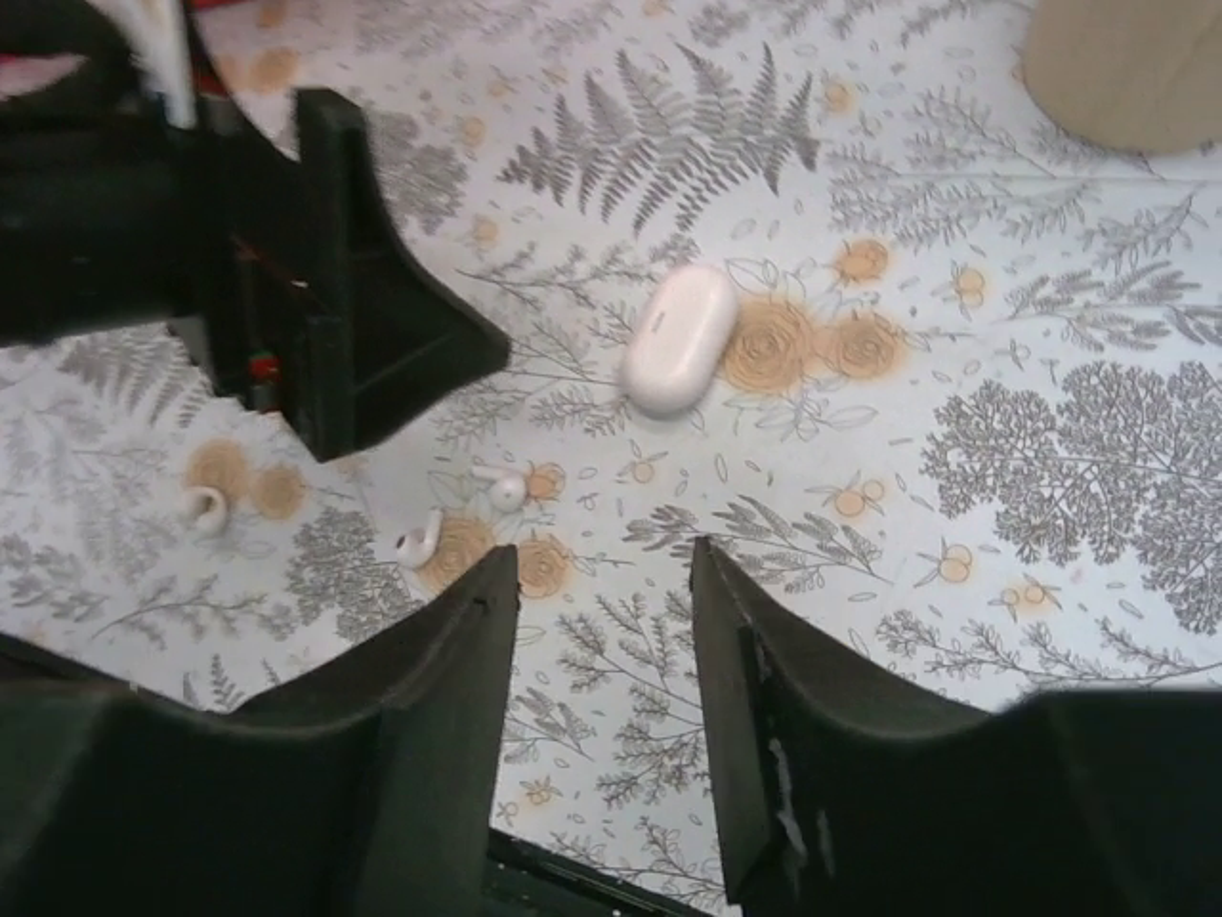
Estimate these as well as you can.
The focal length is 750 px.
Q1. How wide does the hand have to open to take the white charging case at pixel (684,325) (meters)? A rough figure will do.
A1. 0.04 meters

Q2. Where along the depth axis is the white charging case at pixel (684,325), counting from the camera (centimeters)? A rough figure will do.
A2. 32 centimeters

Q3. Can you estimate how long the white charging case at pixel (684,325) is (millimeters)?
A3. 69 millimeters

